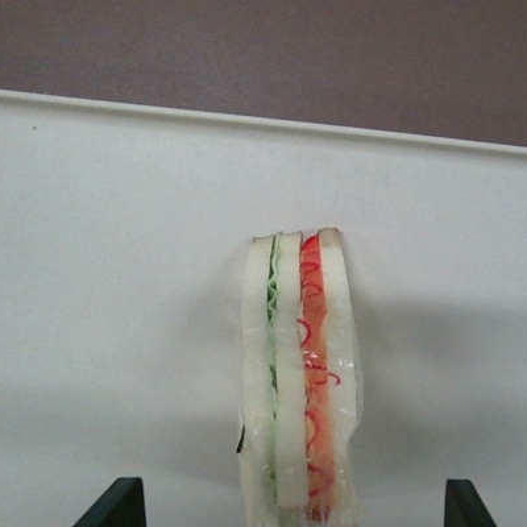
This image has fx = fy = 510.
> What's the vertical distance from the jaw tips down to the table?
12.7 cm.
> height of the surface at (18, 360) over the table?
0.0 cm.
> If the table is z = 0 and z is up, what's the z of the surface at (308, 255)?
2.0 cm.
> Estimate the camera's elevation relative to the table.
27.5 cm.
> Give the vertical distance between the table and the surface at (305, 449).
9.2 cm.
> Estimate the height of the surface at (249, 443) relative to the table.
9.1 cm.
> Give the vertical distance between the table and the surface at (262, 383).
7.7 cm.
